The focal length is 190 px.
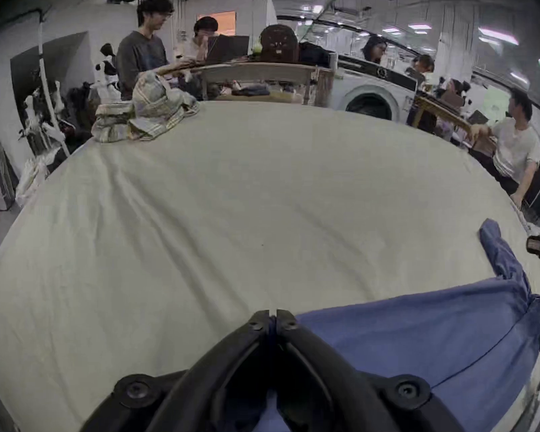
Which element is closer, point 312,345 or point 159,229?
point 312,345

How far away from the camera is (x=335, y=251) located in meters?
0.20

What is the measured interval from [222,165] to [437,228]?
375 mm

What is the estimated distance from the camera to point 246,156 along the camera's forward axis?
33.5 centimetres

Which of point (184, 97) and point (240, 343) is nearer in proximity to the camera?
point (240, 343)

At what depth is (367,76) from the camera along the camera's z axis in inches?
33.96

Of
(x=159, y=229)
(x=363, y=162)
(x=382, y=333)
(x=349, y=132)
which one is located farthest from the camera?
(x=349, y=132)

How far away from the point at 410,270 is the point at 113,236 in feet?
1.23

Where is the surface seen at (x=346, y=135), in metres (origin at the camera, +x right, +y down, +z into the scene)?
(0.206, -0.222, 0.467)

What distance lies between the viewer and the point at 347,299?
0.16m

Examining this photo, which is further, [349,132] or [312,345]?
[349,132]

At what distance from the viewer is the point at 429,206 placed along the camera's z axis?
0.27m

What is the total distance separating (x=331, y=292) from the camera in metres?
0.17

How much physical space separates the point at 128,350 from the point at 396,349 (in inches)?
9.36

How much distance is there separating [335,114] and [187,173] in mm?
614

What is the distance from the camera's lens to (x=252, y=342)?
0.250ft

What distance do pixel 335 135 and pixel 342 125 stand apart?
0.378 feet

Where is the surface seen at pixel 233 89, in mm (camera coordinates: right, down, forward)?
(-336, -1192, 1525)

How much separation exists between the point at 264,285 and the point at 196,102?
2.142 ft

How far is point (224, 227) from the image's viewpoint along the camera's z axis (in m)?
0.21

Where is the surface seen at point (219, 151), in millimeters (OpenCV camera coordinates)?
(-96, -125, 347)

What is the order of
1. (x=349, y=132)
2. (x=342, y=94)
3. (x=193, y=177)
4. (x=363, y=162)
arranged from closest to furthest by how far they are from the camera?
(x=193, y=177), (x=363, y=162), (x=349, y=132), (x=342, y=94)

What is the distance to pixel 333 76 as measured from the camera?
91.2 centimetres
